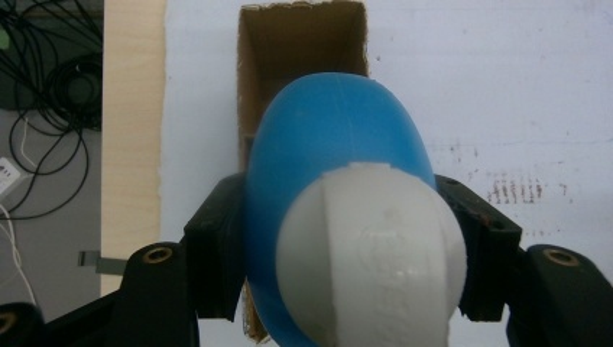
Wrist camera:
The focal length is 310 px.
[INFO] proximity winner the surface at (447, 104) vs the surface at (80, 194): the surface at (447, 104)
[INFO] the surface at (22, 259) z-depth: 1086 millimetres
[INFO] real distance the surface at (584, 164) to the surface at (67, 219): 1392 millimetres
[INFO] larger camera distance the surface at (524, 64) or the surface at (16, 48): the surface at (16, 48)
